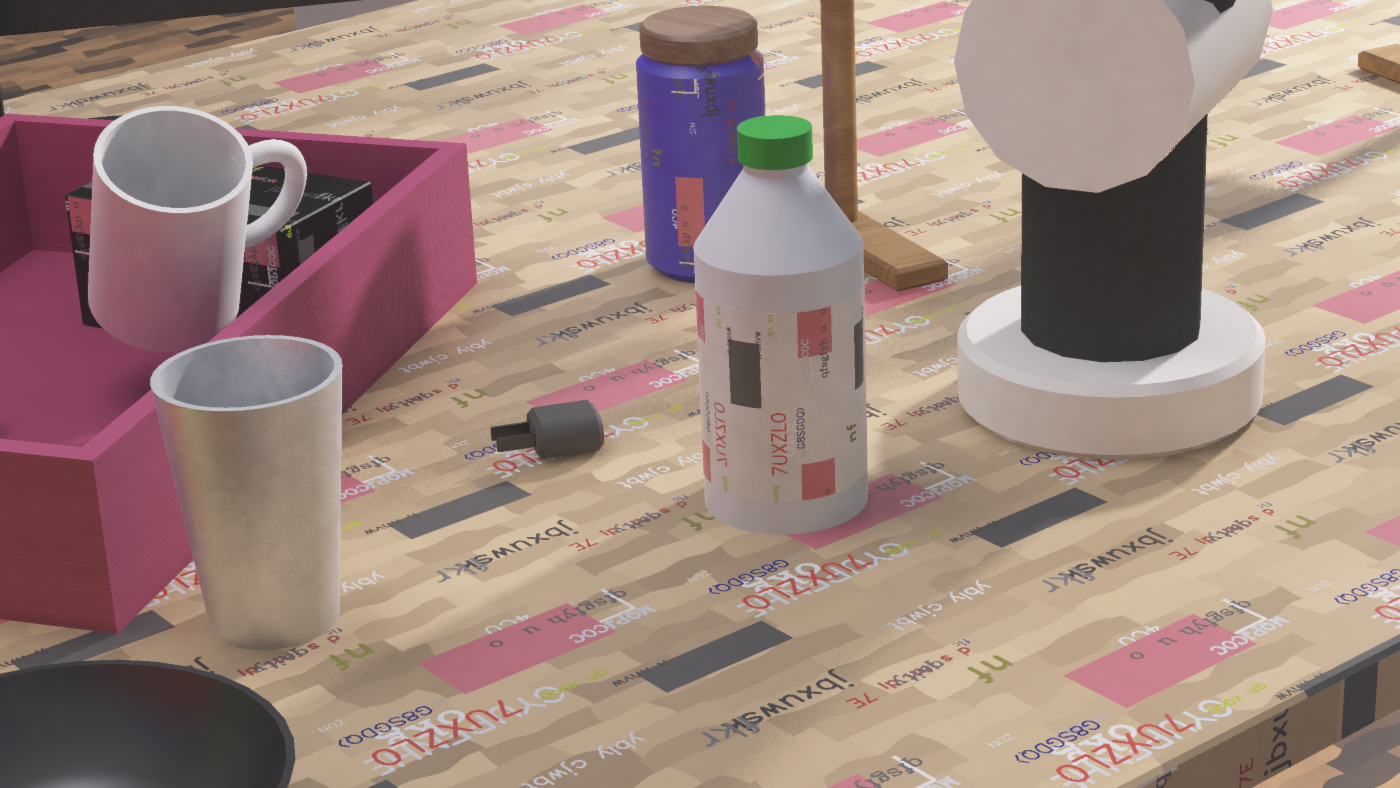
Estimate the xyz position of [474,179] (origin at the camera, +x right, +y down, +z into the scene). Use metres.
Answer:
(-0.127, -0.121, 1.571)

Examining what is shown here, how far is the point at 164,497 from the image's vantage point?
1.122m

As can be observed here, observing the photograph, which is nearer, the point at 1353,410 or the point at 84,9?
the point at 1353,410

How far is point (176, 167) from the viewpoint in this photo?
1269mm

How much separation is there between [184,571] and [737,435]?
0.233 metres

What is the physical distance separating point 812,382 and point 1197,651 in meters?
0.190

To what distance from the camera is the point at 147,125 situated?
1246mm

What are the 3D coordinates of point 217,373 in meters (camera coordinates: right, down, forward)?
(-0.188, -0.008, 1.088)

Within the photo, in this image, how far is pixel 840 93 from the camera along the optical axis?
141.9cm

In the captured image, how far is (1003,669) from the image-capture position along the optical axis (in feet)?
3.415

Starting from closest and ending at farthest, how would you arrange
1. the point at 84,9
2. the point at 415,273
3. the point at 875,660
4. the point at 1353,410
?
the point at 875,660
the point at 1353,410
the point at 415,273
the point at 84,9

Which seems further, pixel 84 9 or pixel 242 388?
pixel 84 9

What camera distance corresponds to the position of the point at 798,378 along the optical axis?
1.122 metres

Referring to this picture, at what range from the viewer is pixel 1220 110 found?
1629mm

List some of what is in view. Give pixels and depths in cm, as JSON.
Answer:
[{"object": "jar", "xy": [692, 122], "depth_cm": 137.1}, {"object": "bottle", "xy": [781, 343], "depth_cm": 111.5}]

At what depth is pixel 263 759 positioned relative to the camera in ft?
3.114

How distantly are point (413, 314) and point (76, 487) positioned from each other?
0.304 meters

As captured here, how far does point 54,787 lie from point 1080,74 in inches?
19.53
